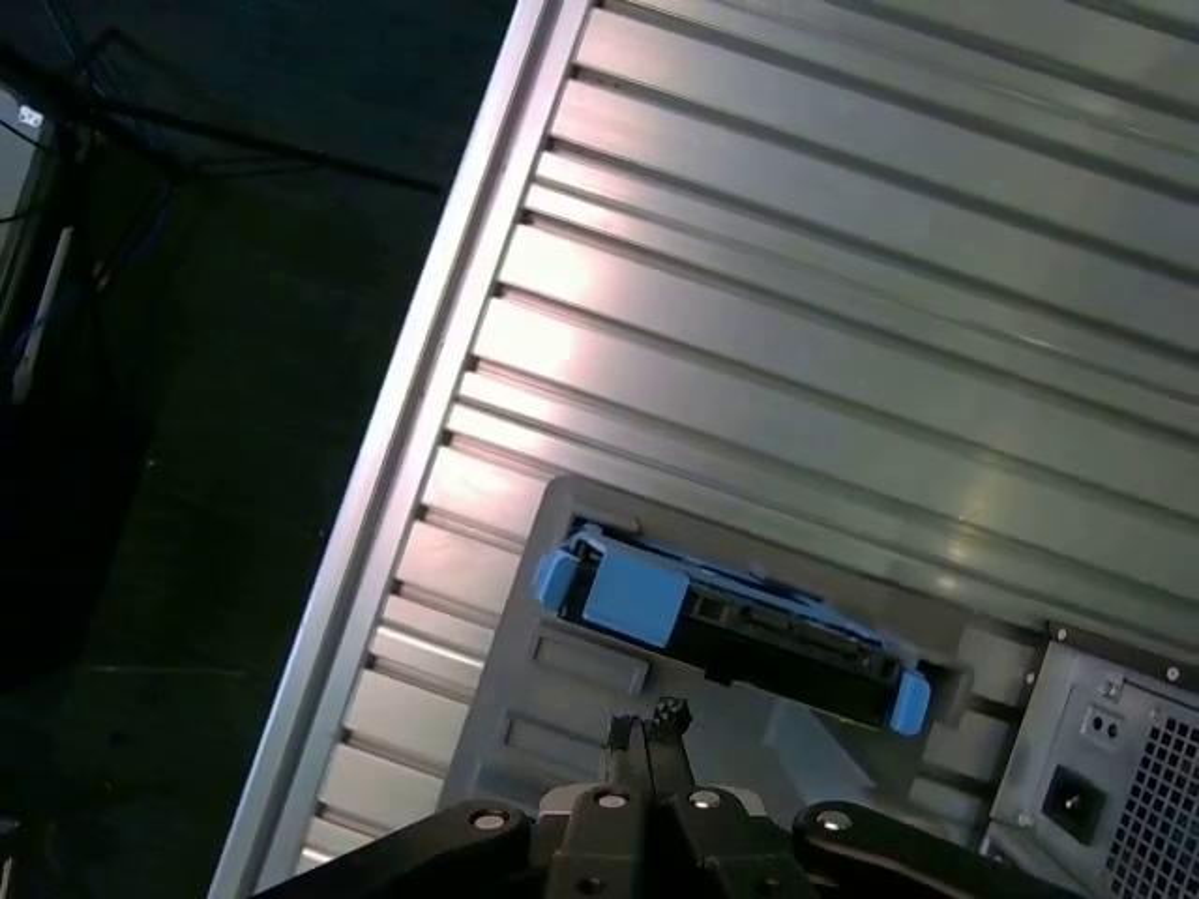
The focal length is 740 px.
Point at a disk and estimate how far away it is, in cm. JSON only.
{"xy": [750, 632], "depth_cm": 21.7}
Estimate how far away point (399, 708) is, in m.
0.371
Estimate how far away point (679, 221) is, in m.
0.375
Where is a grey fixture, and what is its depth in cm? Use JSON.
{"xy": [516, 647], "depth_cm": 36.2}
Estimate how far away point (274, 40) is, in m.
1.236
